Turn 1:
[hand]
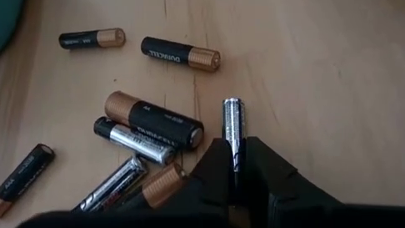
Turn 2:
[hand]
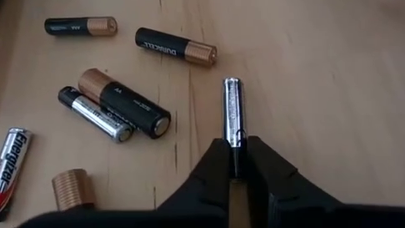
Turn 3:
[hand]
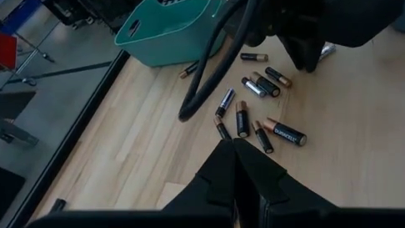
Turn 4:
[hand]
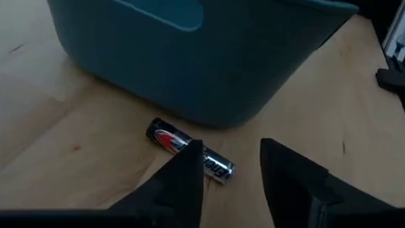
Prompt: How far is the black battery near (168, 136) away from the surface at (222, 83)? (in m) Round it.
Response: 0.03 m

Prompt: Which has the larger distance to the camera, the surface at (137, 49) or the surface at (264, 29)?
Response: The surface at (137, 49)

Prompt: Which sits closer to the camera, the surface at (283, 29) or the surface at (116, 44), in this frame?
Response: The surface at (283, 29)

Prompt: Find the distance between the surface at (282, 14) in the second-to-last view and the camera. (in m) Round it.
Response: 0.24 m

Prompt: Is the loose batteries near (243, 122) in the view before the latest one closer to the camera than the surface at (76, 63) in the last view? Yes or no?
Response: No

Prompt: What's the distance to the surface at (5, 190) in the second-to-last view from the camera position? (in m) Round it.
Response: 2.07 m

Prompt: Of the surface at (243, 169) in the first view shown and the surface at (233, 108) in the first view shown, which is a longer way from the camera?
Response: The surface at (233, 108) in the first view shown

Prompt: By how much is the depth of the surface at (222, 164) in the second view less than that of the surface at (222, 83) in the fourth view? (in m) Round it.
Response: 0.04 m

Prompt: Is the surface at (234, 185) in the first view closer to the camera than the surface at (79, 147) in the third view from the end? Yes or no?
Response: Yes

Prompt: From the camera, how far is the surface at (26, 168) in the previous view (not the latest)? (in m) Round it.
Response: 2.27 m

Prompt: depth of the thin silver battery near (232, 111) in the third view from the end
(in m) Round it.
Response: 0.11 m

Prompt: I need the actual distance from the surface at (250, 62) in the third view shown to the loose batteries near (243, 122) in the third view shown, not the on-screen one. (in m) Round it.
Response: 0.12 m

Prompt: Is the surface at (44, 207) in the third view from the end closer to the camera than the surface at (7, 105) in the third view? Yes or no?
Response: Yes

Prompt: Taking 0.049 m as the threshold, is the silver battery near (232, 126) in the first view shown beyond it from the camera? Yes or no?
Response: Yes

